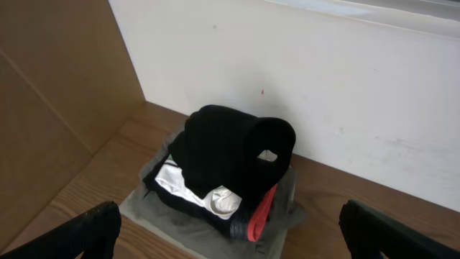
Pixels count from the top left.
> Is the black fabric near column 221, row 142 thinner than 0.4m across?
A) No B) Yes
B) Yes
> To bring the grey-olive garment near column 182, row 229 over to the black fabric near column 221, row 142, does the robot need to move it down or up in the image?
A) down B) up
B) up
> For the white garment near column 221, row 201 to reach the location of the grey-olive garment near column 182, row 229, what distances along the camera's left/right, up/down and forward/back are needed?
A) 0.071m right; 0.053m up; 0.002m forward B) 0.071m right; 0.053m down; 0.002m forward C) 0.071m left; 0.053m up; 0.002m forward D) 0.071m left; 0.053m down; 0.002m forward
D) 0.071m left; 0.053m down; 0.002m forward
